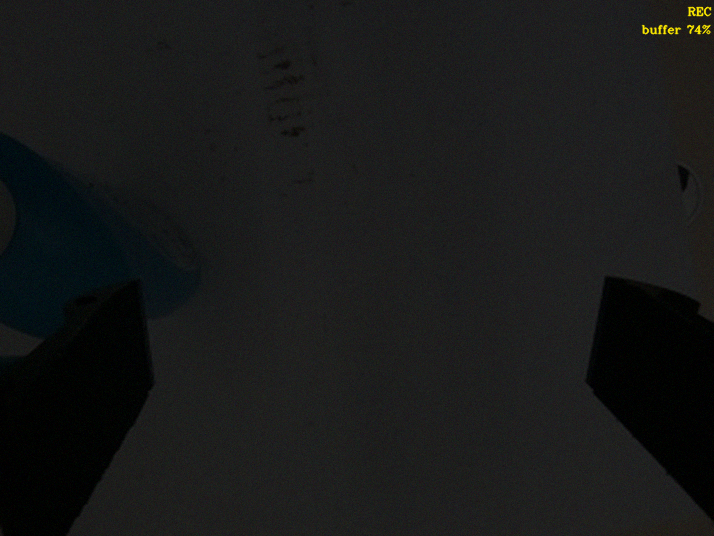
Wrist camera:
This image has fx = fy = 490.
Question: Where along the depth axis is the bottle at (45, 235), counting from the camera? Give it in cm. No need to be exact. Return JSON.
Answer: {"estimate_cm": 15}

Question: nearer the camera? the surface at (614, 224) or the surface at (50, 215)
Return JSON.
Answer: {"estimate": "surface at (50, 215)"}

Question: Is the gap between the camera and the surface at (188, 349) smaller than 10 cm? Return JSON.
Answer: {"estimate": false}

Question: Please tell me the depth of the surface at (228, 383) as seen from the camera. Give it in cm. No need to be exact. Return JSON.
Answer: {"estimate_cm": 32}

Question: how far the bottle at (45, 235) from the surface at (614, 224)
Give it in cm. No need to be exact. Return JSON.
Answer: {"estimate_cm": 35}

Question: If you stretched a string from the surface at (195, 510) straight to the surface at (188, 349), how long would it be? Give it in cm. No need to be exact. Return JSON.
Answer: {"estimate_cm": 11}

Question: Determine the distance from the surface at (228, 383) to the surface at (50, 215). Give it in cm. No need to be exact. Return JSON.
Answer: {"estimate_cm": 20}

